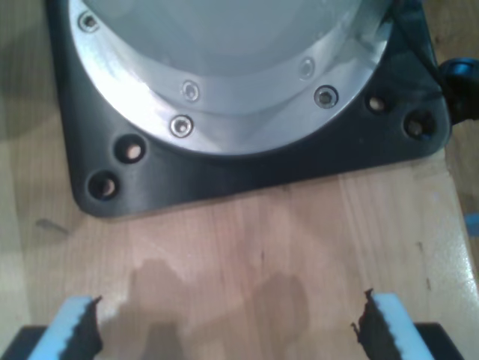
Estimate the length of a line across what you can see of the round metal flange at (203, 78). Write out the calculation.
Physical size ~ 9.9 cm
Edges: (89, 75), (365, 84)
Size in pixels = sqrt((365 - 89)**2 + (84 - 75)**2) = 276 px
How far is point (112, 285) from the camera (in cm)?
17.7
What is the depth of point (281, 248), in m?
0.18
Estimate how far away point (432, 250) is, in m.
0.17
